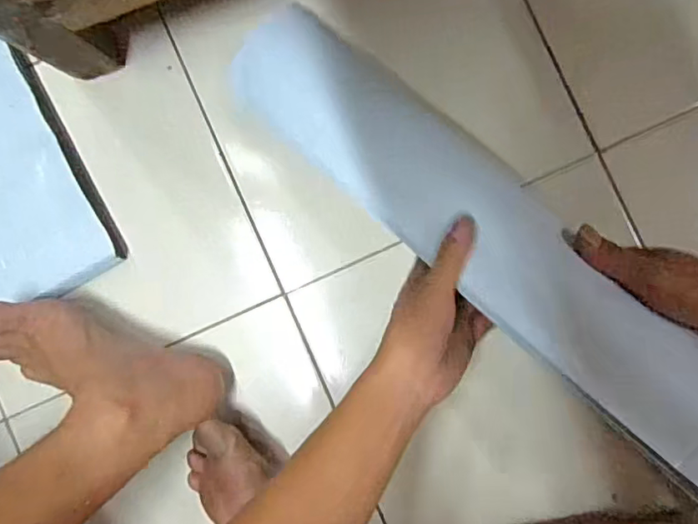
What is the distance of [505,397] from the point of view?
18.86 inches

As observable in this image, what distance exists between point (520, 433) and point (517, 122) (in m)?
0.269

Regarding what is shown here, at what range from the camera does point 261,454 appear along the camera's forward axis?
47.1cm

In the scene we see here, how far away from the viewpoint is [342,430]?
1.174ft

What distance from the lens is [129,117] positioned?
518 mm

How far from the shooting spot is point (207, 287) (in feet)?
1.677

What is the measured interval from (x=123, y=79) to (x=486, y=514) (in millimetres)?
509

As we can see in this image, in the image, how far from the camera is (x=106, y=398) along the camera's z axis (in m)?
0.441

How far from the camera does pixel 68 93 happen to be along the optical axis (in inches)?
20.79

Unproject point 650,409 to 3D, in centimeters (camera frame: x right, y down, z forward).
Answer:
(18.7, 9.1, 34.4)

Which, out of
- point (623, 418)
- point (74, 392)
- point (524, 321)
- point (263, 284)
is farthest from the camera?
point (263, 284)

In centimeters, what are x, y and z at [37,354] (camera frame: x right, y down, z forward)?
(-27.0, 8.0, 48.1)

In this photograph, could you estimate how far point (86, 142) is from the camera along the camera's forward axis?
20.68 inches

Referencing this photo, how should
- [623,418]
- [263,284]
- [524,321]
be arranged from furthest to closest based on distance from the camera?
[263,284], [524,321], [623,418]

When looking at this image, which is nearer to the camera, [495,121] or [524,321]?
[524,321]

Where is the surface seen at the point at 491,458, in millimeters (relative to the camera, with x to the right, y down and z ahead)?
(123, 170, 479)

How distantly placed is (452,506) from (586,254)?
0.822 feet

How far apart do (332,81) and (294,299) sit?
0.195m

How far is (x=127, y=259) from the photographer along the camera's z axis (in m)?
0.515

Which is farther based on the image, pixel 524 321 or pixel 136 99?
pixel 136 99

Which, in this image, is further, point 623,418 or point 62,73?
point 62,73

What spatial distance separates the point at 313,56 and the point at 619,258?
0.291m

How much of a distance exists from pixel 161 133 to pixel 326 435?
32.2 centimetres
